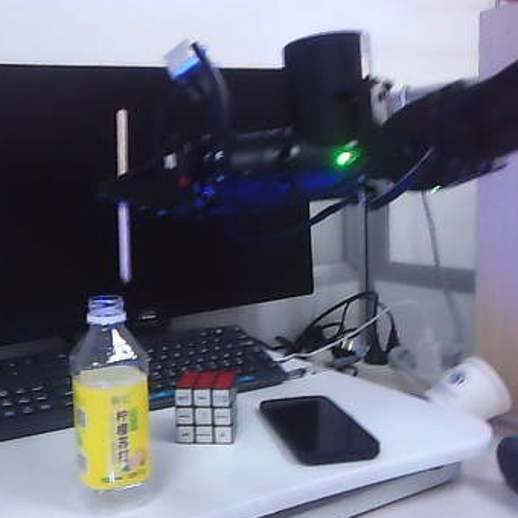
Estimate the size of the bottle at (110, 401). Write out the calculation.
Actual size ≈ 18.1 cm
Endpoints: (106, 295), (114, 506)
Apparent size = √((114 − 106)² + (506 − 295)²) = 211 px
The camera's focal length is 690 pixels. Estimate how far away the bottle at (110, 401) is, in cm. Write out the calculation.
Distance from the camera = focal length × actual size ÷ apparent size = 690 × 18.1 ÷ 211 = 59.2 cm
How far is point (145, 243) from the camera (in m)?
0.90
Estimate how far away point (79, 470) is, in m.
0.58
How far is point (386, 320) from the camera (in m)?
1.09
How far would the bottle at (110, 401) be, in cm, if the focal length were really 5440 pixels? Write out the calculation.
Distance from the camera = focal length × actual size ÷ apparent size = 5440 × 18.1 ÷ 211 = 466.7 cm
